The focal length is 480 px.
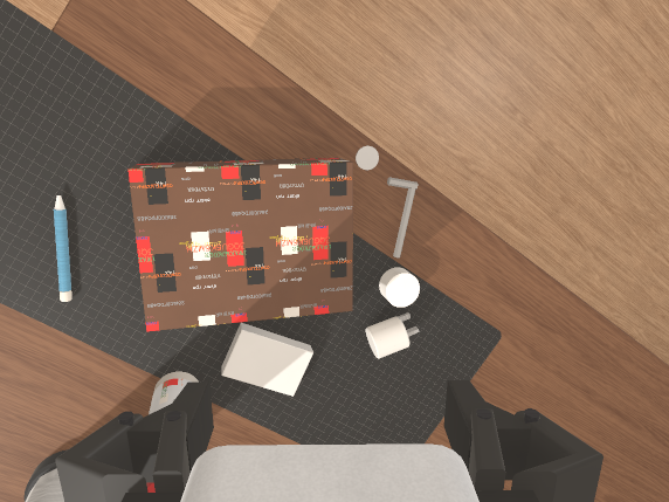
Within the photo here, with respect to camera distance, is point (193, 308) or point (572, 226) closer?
point (193, 308)

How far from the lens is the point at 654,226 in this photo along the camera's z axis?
1.56m

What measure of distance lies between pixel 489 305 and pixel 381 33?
2.841 ft

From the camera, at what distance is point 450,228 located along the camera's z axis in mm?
567

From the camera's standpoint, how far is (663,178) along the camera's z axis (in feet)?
5.01

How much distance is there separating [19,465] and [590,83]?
5.093ft

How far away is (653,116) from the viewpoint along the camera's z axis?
1460 mm

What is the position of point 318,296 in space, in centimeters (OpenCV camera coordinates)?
(-1.6, 4.6, 48.1)

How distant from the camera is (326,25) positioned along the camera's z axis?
1172 millimetres

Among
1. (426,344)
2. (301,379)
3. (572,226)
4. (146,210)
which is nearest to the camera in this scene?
(146,210)

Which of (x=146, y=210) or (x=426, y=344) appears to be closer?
(x=146, y=210)

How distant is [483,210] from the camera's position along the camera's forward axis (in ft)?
4.60

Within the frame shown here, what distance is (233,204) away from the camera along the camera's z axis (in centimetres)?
43.8

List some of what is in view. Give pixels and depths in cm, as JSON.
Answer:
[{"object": "pen", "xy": [62, 249], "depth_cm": 46.0}, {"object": "box", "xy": [243, 240], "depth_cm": 44.9}, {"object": "cap", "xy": [399, 287], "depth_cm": 54.4}, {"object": "hex key", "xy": [406, 210], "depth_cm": 54.0}, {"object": "coin", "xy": [367, 158], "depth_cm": 52.0}, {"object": "charger", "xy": [390, 336], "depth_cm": 54.2}]

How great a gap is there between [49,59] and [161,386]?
0.34 meters

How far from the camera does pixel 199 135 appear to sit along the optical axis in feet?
1.55

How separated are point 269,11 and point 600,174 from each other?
3.525 ft

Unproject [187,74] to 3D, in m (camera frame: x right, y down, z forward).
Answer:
(-0.142, -0.170, 0.458)
